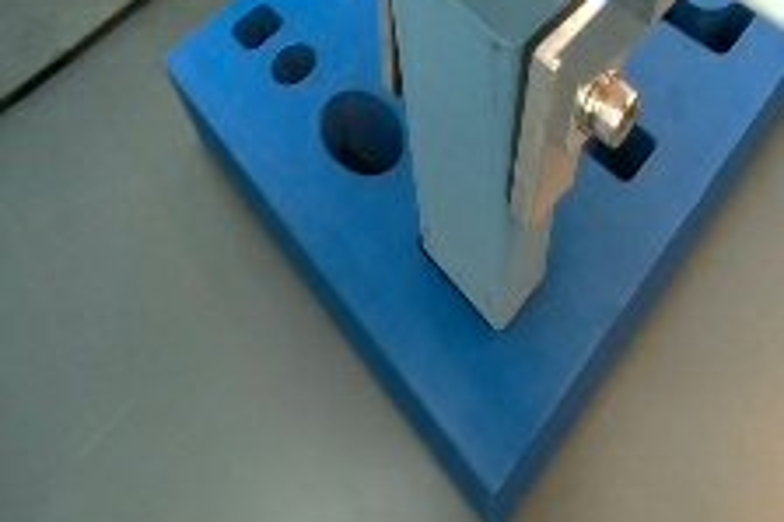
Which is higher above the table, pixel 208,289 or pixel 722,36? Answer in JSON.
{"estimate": "pixel 722,36"}
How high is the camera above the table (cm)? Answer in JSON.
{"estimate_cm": 21.8}
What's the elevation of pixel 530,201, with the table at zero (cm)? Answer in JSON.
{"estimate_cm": 10.7}
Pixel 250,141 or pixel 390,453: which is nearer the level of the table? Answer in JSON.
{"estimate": "pixel 390,453"}
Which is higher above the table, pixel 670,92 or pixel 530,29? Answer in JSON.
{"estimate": "pixel 530,29"}
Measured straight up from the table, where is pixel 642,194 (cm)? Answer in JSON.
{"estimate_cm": 4.8}
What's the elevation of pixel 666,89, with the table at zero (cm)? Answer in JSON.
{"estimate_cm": 4.8}
